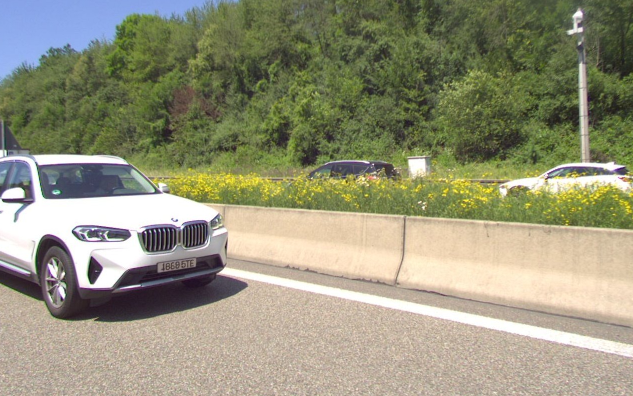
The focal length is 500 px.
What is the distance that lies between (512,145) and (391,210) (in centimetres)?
2787

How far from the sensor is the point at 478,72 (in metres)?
32.8

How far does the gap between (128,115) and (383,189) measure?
70.8m

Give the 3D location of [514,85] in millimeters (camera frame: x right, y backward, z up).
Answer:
(13605, -34179, 7571)

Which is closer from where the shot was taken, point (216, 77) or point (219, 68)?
point (216, 77)

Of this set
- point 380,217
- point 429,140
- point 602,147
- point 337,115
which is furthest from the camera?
point 337,115

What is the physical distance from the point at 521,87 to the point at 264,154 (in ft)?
78.0

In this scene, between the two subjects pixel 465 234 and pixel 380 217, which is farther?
pixel 380 217

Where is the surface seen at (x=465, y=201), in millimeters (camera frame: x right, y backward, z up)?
(1805, -6122, -31)

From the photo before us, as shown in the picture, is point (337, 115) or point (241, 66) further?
point (241, 66)

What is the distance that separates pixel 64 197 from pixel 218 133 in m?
51.3

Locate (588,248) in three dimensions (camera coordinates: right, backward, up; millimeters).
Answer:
(2633, -4933, -474)

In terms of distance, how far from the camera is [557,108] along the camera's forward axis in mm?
31252

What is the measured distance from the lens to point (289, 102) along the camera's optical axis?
167ft

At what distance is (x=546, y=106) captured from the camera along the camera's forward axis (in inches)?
1255

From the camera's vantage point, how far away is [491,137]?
31.5 metres

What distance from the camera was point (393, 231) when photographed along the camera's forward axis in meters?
6.33

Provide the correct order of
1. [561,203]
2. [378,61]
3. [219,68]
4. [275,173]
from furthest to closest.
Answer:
[219,68] → [378,61] → [275,173] → [561,203]

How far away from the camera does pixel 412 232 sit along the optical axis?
243 inches

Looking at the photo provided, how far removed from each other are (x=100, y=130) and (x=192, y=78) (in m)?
16.9

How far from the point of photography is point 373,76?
4161 cm

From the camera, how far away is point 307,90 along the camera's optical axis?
49.0 metres

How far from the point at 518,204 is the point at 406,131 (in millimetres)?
33143
